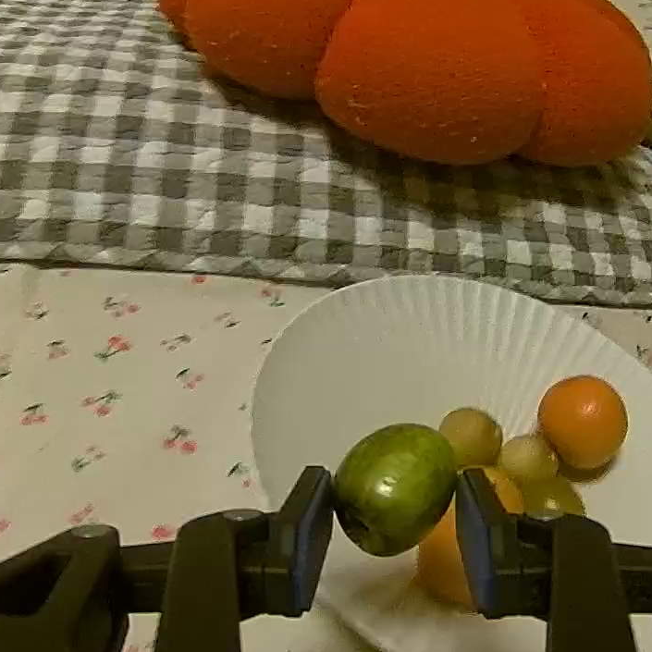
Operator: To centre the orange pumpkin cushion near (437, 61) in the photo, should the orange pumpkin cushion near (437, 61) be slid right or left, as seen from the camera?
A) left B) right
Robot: A) left
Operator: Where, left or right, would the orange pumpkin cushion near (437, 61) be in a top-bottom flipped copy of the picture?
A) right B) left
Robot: A) right
